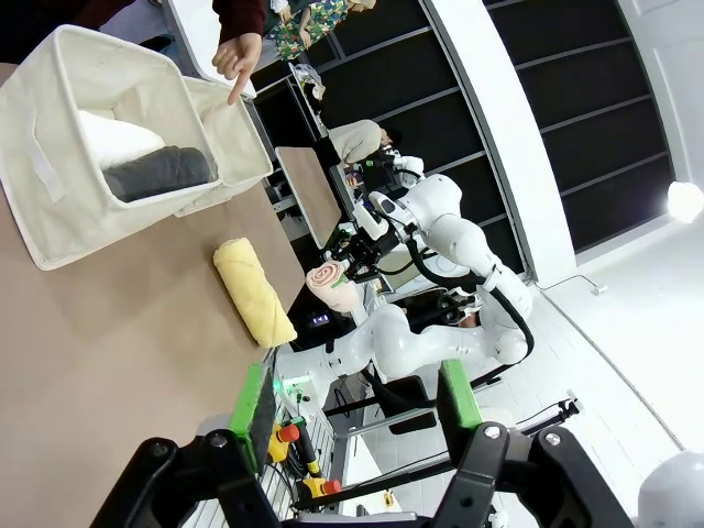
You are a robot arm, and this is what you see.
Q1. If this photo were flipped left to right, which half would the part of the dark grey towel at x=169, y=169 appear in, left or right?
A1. right

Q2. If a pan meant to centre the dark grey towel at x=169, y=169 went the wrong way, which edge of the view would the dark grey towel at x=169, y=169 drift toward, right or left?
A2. left

